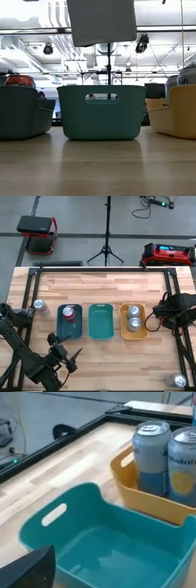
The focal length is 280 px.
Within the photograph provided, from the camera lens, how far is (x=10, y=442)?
3027 millimetres

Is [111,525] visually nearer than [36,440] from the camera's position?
Yes

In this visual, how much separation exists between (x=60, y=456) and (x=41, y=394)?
4.097 m

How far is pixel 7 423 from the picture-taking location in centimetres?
325.3

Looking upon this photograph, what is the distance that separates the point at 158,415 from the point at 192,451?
42.9 cm

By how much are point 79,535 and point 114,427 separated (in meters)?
0.446

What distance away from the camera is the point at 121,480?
485 mm

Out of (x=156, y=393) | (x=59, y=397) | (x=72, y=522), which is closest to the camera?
(x=72, y=522)

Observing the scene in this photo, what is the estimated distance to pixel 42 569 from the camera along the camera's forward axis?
0.091 metres

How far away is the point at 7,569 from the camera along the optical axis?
82 mm

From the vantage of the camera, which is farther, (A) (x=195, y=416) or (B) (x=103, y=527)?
(A) (x=195, y=416)

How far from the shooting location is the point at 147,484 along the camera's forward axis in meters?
0.458

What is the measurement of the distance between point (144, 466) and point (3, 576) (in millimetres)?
384

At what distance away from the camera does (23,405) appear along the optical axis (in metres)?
4.118

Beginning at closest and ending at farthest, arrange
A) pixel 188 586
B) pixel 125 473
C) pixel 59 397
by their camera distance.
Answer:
pixel 188 586 → pixel 125 473 → pixel 59 397

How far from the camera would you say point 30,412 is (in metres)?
3.781

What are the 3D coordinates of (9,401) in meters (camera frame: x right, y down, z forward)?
(-1.214, -1.216, 3.985)

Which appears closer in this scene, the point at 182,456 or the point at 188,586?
the point at 188,586

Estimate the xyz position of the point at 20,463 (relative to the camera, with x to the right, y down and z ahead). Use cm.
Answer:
(-18.0, -6.1, 66.4)

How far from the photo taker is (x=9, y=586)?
7.1cm

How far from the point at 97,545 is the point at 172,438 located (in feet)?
0.636

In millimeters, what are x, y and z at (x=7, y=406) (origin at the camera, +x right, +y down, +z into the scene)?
(-1204, -1104, 3839)

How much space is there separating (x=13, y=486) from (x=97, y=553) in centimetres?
29.5
